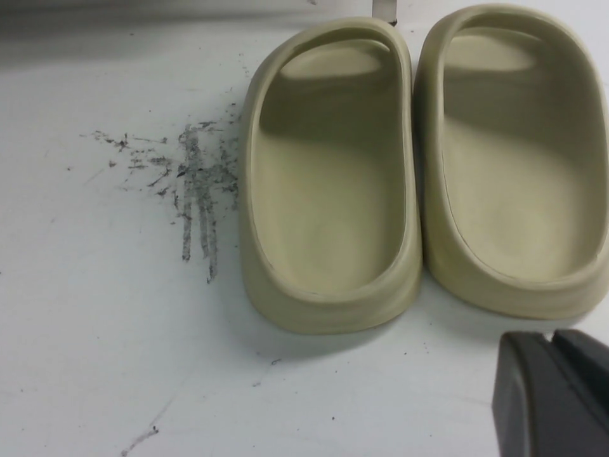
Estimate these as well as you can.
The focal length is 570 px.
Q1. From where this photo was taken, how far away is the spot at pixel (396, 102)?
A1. Around 35 cm.

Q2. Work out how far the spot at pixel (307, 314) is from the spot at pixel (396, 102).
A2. Around 15 cm.

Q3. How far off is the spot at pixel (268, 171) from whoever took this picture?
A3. Around 33 cm.

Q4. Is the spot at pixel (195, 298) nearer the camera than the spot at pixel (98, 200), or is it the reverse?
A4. The spot at pixel (195, 298).

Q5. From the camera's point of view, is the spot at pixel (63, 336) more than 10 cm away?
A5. Yes.

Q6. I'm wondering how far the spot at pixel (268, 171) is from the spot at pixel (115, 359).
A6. Around 13 cm.

